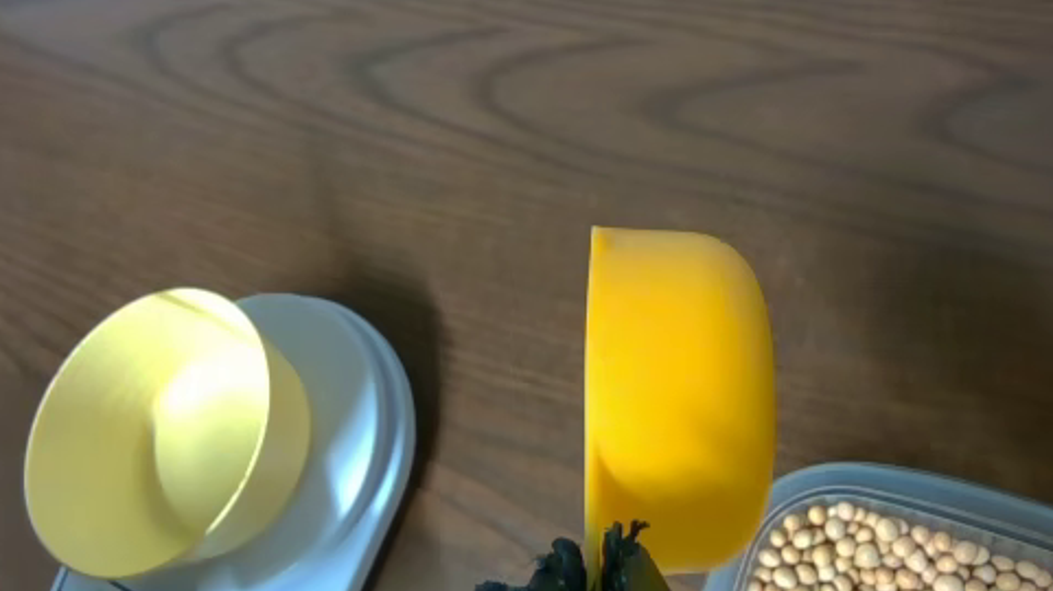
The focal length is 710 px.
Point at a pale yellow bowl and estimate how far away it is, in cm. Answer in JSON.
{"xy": [169, 434], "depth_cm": 33.1}
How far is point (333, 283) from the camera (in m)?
0.387
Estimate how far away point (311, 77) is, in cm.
44.9
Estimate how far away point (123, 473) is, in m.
0.319
